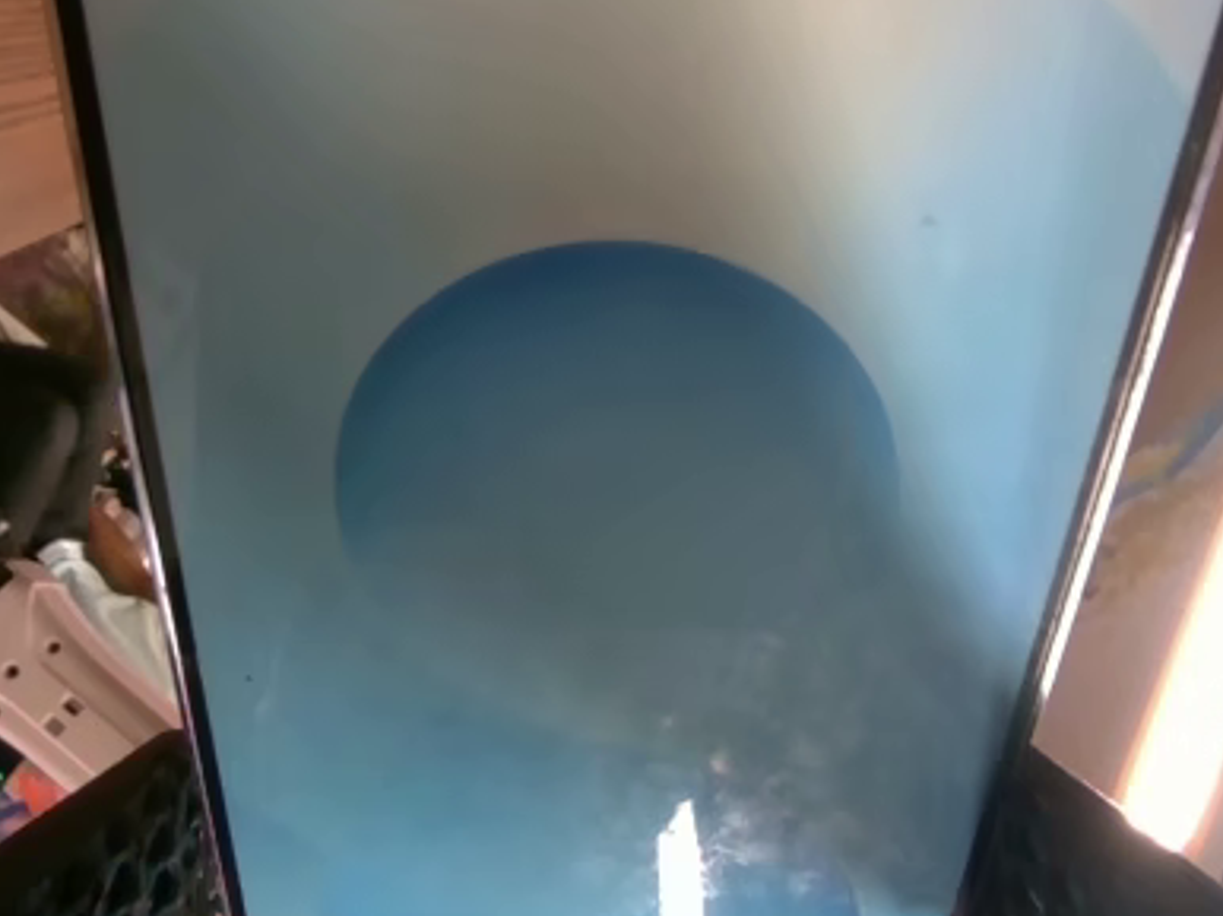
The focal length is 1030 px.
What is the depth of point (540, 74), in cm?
6.3
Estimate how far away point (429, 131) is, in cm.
6.5
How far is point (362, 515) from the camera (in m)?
0.078
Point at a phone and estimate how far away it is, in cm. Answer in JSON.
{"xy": [641, 163], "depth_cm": 6.5}
